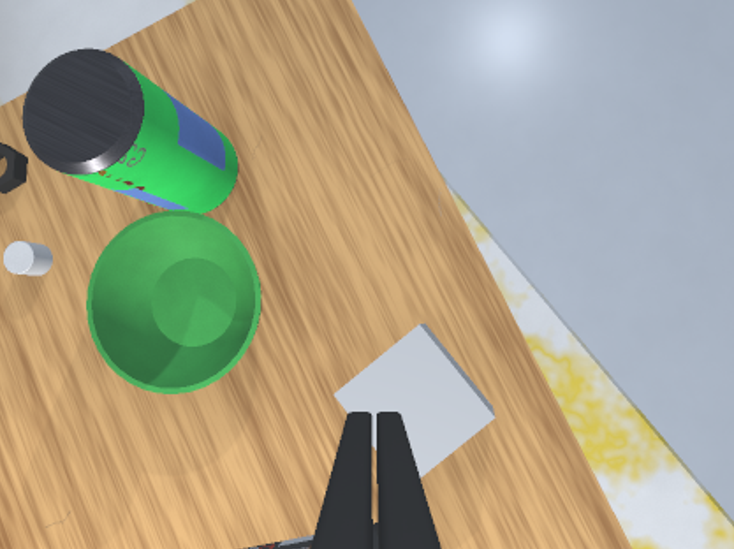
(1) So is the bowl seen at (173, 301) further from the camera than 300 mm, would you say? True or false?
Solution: True
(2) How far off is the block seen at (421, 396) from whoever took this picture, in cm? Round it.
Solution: 36
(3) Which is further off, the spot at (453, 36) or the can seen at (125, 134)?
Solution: spot at (453, 36)
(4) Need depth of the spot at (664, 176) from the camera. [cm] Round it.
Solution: 100
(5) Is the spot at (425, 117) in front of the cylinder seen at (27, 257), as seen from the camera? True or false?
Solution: False
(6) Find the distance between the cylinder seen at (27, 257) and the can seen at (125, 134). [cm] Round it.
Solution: 16
